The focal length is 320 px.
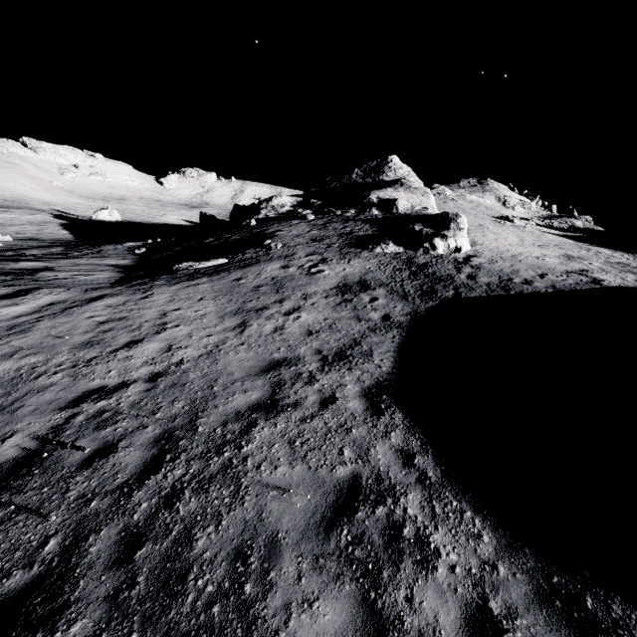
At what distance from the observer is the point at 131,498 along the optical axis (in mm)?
4617

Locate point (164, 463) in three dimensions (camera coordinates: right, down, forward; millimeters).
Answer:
(-2501, 2355, 5180)

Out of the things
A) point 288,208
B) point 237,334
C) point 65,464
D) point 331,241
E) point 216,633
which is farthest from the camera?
point 288,208

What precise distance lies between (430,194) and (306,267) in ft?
88.8

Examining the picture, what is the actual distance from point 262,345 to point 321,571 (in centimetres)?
608

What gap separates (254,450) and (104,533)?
2.19 m

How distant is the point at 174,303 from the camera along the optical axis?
1199 centimetres

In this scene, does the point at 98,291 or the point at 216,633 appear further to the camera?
the point at 98,291

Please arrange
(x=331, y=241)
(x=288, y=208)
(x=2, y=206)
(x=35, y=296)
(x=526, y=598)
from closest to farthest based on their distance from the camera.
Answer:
(x=526, y=598) → (x=35, y=296) → (x=331, y=241) → (x=288, y=208) → (x=2, y=206)

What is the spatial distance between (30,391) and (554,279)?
21.3 meters

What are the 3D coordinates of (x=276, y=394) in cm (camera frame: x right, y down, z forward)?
(-92, 166, 693)

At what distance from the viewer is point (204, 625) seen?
328 centimetres

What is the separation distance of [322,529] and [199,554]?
5.09 ft

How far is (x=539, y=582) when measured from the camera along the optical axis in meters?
3.71

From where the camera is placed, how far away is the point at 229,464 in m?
5.15

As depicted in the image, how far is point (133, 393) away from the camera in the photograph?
695 centimetres

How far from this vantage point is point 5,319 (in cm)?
1000

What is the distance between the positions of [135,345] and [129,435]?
3.60 meters

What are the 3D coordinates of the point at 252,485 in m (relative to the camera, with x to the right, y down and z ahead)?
(-0.99, 2.50, 4.78)

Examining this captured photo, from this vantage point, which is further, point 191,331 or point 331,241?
point 331,241

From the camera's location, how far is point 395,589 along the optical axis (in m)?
3.59

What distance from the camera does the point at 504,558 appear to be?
3973 millimetres

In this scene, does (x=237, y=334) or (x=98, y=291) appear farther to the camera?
(x=98, y=291)
